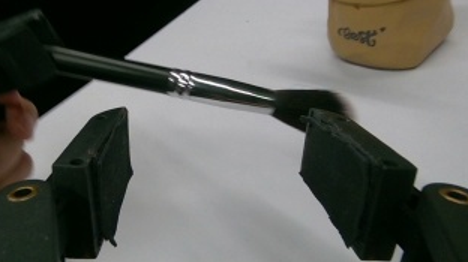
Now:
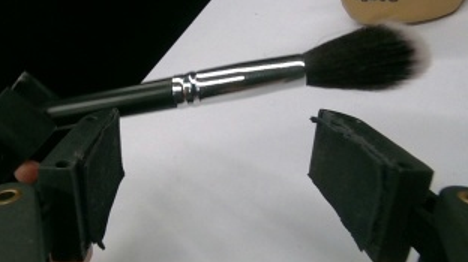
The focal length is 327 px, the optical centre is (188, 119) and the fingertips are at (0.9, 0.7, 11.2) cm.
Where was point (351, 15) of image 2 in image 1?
[333, 47]
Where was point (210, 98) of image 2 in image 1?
[198, 97]
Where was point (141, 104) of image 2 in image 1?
[137, 79]
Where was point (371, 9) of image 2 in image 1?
[350, 47]
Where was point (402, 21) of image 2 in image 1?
[373, 65]
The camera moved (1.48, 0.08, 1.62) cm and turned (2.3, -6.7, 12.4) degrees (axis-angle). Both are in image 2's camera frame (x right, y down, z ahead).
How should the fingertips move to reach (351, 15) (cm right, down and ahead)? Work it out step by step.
In image 1: (333, 47)
Lens distortion: small
Corrected for the turn = (333, 47) rotated by (-2.3, 6.7, -12.4) degrees = (360, 22)
Parallax in x = 360 - 351 = 9 px, too small to triangulate
Depth by eye ≈ 25.4 cm
Right of the camera = (x - centre x) * depth / focal length = (351 - 188) * 25.4 / 327 = 12.7 cm
Down from the camera = (y - centre y) * depth / focal length = (15 - 119) * 25.4 / 327 = -8.1 cm
From the fingertips = (right, down, depth) - fingertips = (12.7, -8.1, 25.4) - (0.9, 0.7, 11.2) = (11.8, -8.8, 14.2) cm
Is that point where the fingertips would close? no
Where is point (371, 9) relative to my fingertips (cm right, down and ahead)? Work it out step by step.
In image 1: (350, 47)
Lens distortion: small
Corrected for the turn = (350, 47) rotated by (-2.3, 6.7, -12.4) degrees = (379, 17)
Parallax in x = 379 - 371 = 8 px, too small to triangulate
Depth by eye ≈ 22.9 cm
Right of the camera = (x - centre x) * depth / focal length = (371 - 188) * 22.9 / 327 = 12.8 cm
Down from the camera = (y - centre y) * depth / focal length = (9 - 119) * 22.9 / 327 = -7.7 cm
From the fingertips = (right, down, depth) - fingertips = (12.8, -7.7, 22.9) - (0.9, 0.7, 11.2) = (11.9, -8.4, 11.7) cm
Is that point where the fingertips would close? no
